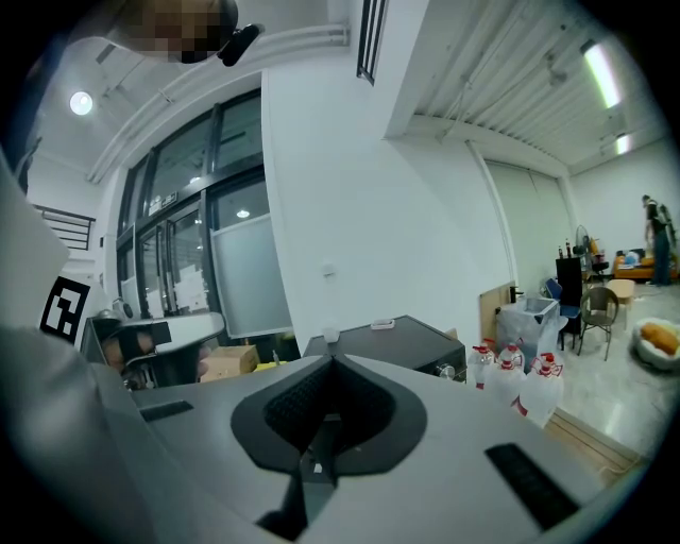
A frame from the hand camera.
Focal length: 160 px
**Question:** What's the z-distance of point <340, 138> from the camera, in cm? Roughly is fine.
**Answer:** 121

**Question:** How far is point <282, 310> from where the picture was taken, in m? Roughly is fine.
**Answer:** 1.54

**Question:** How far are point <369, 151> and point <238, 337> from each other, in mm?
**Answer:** 2276

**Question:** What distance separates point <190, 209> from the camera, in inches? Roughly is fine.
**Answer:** 57

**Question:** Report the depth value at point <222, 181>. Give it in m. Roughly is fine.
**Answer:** 1.42

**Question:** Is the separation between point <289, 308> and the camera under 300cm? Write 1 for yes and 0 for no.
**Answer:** 1

